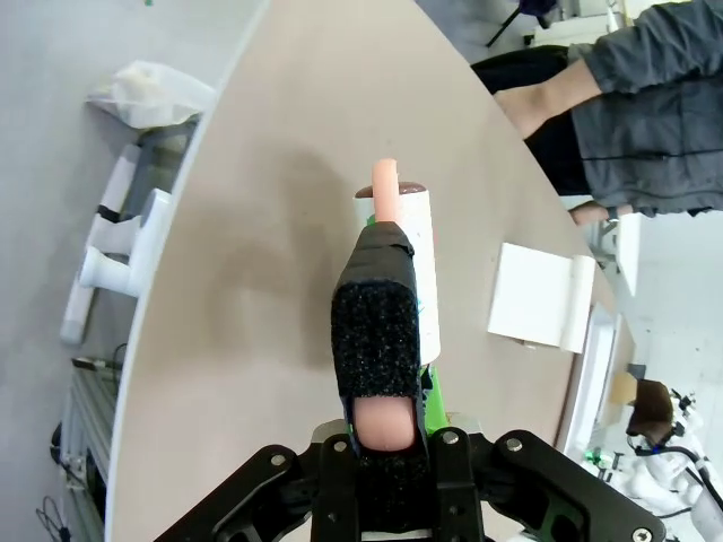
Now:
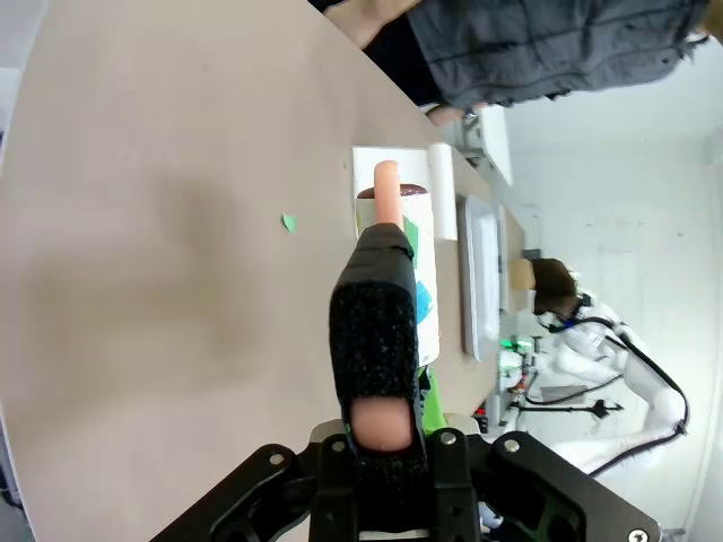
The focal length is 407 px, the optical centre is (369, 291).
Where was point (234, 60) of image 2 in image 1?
[412, 133]
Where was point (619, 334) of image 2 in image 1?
[699, 469]
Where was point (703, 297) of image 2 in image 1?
out of view
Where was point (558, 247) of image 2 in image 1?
[665, 370]
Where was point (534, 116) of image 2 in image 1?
[669, 229]
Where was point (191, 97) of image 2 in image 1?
[367, 162]
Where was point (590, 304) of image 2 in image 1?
[681, 434]
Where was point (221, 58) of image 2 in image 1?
[401, 128]
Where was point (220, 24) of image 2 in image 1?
[404, 93]
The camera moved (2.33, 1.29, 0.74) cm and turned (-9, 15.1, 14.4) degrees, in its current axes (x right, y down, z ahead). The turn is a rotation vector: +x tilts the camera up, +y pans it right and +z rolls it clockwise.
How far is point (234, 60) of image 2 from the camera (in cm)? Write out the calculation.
Match in image 1: (412, 133)
Lens distortion: too large to triangulate
Depth by eye ≈ 26.8 cm
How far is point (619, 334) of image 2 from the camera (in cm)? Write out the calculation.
Match in image 1: (699, 469)
Lens distortion: too large to triangulate
Depth by eye ≈ 114.3 cm
